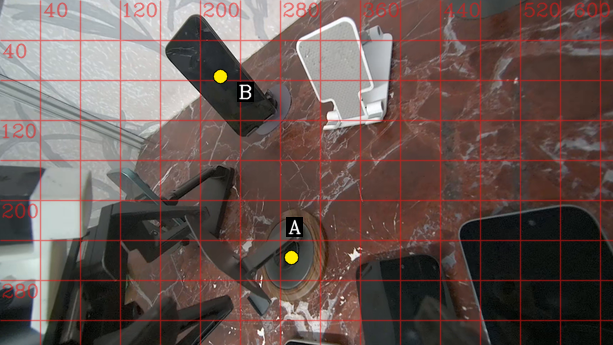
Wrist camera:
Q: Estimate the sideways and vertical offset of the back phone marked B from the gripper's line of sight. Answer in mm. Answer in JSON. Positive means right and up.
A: {"right_mm": -94, "up_mm": 46}
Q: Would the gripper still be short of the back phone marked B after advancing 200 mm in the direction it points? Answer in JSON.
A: {"result": true}
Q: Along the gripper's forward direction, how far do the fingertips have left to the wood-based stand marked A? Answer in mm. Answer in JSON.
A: {"result_mm": 137}
